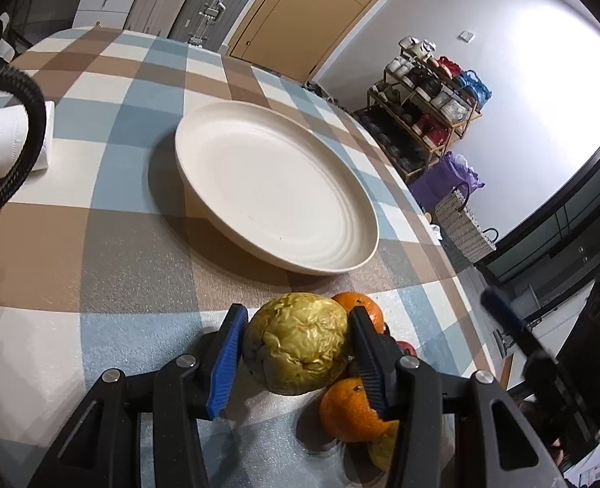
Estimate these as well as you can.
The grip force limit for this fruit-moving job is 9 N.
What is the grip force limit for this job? 9 N
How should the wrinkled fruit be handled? Hold it gently with just enough force to keep it from slipping, so it isn't crushed.
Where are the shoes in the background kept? The shoes are on a tiered rack against the wall.
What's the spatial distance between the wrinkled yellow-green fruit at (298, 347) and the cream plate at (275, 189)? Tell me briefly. Roughly 7.2 in.
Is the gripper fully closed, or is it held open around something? Partly open, around a fruit
